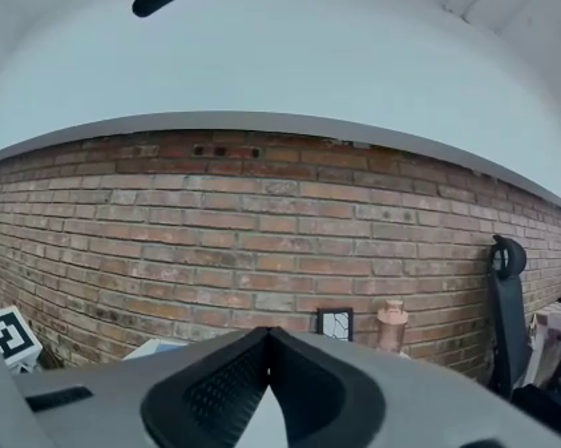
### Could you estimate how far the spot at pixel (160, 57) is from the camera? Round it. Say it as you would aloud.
Fifty-three centimetres.

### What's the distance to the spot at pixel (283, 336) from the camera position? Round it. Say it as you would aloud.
Nine centimetres.

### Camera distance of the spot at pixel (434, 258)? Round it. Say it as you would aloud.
Sixty-one centimetres.

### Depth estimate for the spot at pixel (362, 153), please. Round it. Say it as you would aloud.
Sixty-six centimetres.

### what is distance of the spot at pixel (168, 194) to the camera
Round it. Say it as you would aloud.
Fifty-nine centimetres.

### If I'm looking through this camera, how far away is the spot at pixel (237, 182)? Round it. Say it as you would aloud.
Sixty-one centimetres.

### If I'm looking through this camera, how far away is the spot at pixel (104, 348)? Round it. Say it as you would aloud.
Forty-eight centimetres.

